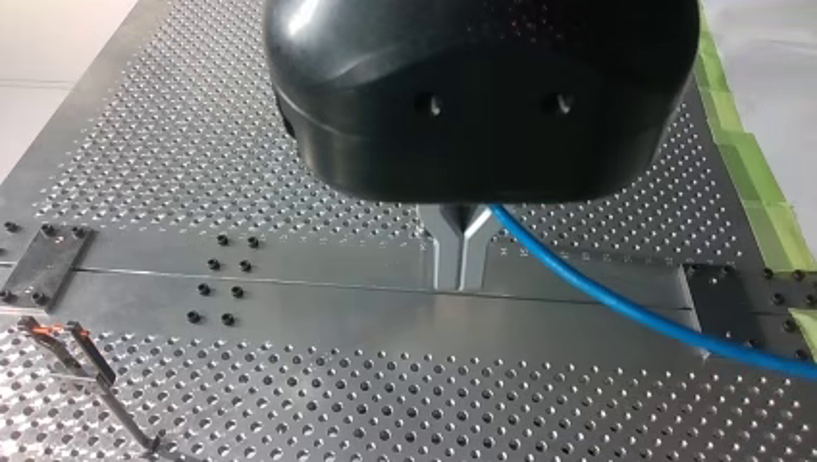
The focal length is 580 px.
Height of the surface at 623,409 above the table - 0.0 centimeters
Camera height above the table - 44.0 centimeters
